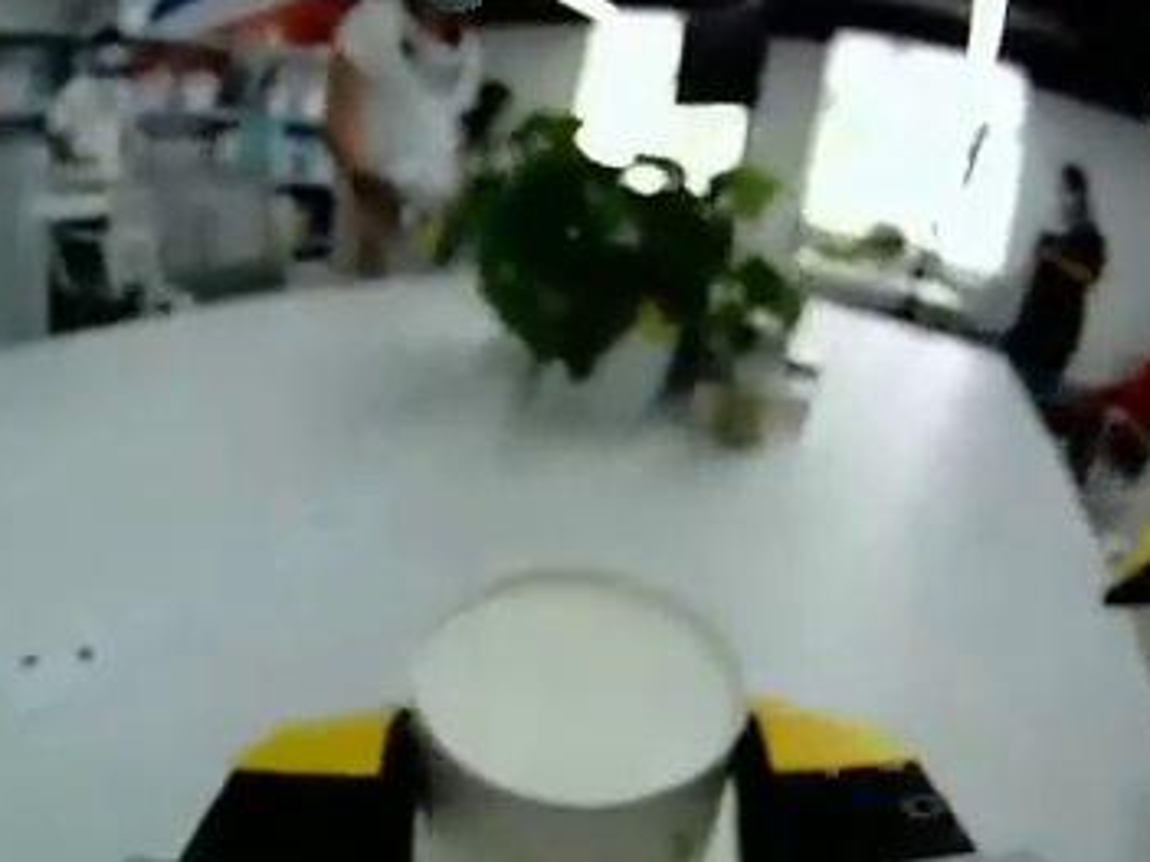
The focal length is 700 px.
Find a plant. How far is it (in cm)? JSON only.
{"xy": [584, 244], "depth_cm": 60.3}
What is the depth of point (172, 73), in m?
4.010
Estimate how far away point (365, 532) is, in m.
0.460
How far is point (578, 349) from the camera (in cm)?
65.5
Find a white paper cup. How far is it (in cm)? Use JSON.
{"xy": [584, 712], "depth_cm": 9.5}
